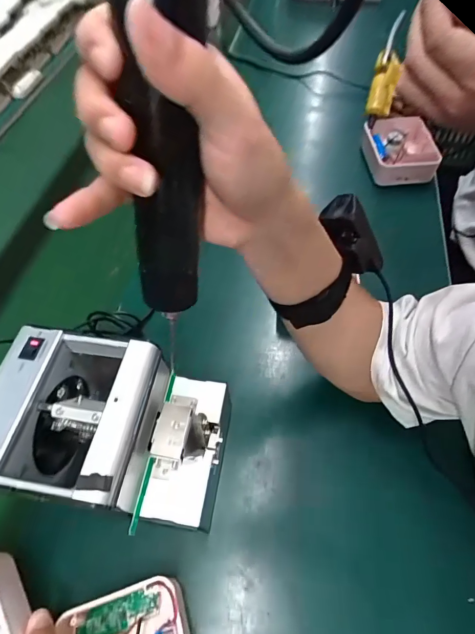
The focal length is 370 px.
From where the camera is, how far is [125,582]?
13.60 inches

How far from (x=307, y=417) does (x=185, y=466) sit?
16.9 cm

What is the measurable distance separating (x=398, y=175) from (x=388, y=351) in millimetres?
379

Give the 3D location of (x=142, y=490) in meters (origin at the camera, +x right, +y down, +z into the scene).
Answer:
(-0.078, 0.142, 0.303)

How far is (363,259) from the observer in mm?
314

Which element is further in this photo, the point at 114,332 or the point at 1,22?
the point at 1,22

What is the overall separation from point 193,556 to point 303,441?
0.159 meters

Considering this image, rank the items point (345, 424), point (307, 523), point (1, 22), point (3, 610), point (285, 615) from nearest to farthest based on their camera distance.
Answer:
point (3, 610) < point (285, 615) < point (307, 523) < point (345, 424) < point (1, 22)

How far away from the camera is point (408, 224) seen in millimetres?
626

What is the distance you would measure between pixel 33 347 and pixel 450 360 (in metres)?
0.342

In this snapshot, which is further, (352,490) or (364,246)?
(352,490)

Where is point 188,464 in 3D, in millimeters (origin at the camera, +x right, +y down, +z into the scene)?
(-43, 129, 325)

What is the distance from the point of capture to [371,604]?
0.349 metres

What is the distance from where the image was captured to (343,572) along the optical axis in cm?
36.2

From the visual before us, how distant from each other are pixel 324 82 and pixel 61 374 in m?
0.819

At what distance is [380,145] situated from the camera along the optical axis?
0.634 m

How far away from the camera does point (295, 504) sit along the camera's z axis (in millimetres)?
389

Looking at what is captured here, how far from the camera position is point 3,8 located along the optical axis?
3.335 feet

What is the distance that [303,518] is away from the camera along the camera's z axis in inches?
15.10

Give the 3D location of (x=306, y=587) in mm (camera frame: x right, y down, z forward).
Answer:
(65, 255, 350)

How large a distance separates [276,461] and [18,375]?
0.268 meters

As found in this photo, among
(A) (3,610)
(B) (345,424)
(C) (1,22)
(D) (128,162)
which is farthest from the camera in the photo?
(C) (1,22)

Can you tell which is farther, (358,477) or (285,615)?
(358,477)
